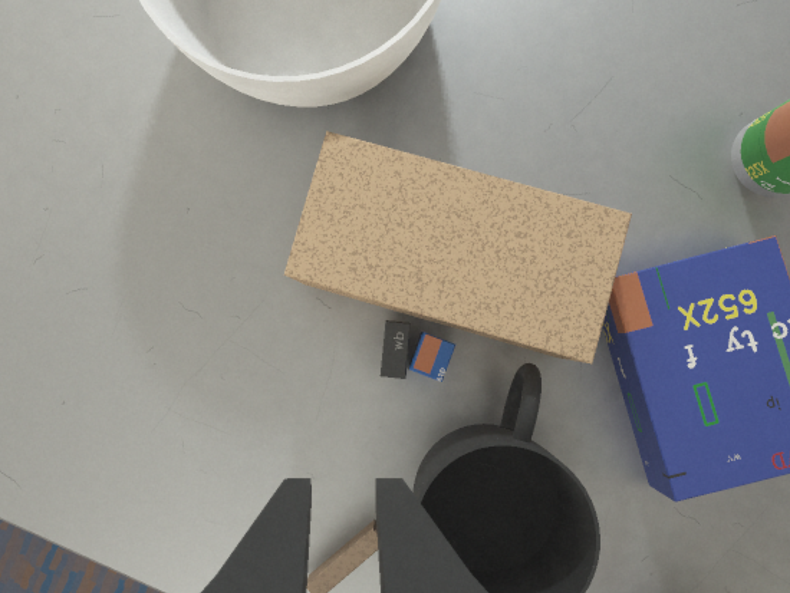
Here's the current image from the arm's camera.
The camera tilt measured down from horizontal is 87 deg.
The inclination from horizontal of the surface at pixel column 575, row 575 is 90 deg.
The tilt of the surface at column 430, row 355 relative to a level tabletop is 0 deg.
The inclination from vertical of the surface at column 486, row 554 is 90 deg.
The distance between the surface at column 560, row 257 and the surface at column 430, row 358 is 96mm.
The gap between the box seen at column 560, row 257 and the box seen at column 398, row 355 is 5mm.
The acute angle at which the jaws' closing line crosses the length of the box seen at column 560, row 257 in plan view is 16 deg.
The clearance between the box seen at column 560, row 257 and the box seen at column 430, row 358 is 8mm.
